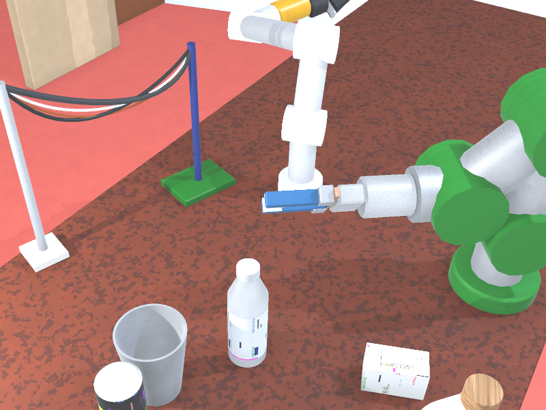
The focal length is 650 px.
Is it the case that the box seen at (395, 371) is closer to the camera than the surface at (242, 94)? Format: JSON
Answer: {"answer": true}
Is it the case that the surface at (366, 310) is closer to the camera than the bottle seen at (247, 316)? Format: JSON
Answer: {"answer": false}
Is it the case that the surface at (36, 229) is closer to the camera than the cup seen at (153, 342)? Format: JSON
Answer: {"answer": false}
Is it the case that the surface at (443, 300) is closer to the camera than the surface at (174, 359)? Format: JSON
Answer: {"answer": false}
